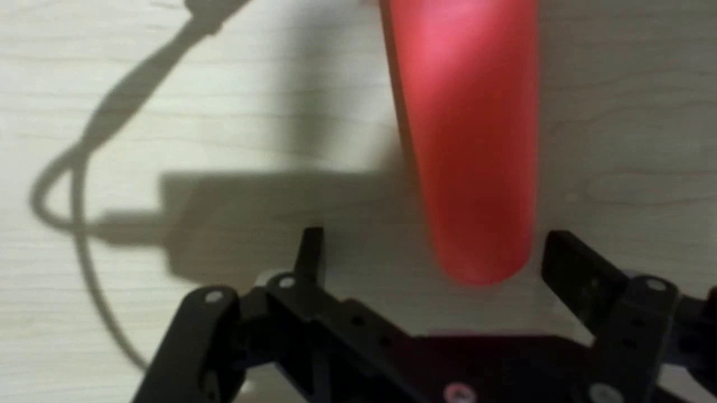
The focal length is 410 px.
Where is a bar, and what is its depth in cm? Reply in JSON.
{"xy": [475, 140], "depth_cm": 12.4}
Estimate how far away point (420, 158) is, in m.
0.14
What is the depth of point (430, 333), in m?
0.17
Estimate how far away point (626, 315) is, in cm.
9.4
